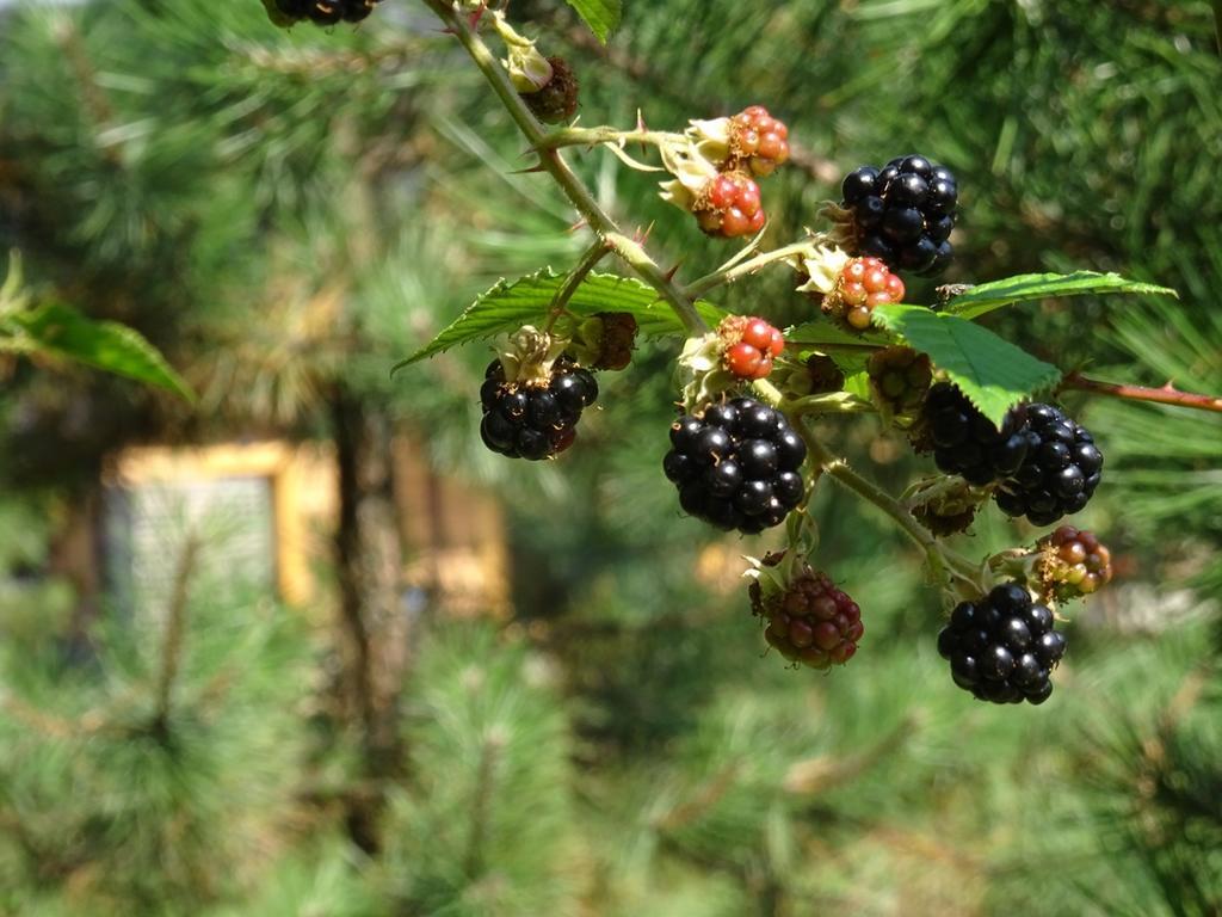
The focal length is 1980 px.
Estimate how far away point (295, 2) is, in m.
0.28
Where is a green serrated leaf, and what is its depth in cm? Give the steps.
Position in the image: (538, 302)
Opposite edges: (396, 363), (723, 312)
Apparent span = sqrt((723 - 396)**2 + (363 - 312)**2) = 331 px
True span ~ 4.7 cm
Depth = focal length * true span / apparent span = 1980 * 4.7 / 331 = 28.1 cm
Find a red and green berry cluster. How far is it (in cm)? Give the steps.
Position in the image: (809, 620)
Opposite edges: (751, 586), (856, 646)
Apparent span = sqrt((856 - 751)**2 + (646 - 586)**2) = 121 px
True span ~ 1.7 cm
Depth = focal length * true span / apparent span = 1980 * 1.7 / 121 = 27.8 cm
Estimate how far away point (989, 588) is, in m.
0.29
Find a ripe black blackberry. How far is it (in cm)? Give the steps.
Position in the image: (736, 465)
Opposite edges: (671, 441), (804, 492)
Apparent span = sqrt((804 - 671)**2 + (492 - 441)**2) = 142 px
True span ~ 1.9 cm
Depth = focal length * true span / apparent span = 1980 * 1.9 / 142 = 26.5 cm
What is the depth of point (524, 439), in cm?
28.2
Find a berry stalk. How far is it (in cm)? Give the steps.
Position in the image: (871, 492)
Opposite edges: (752, 385), (976, 590)
Apparent span = sqrt((976 - 752)**2 + (590 - 385)**2) = 304 px
True span ~ 4.3 cm
Depth = focal length * true span / apparent span = 1980 * 4.3 / 304 = 28.0 cm
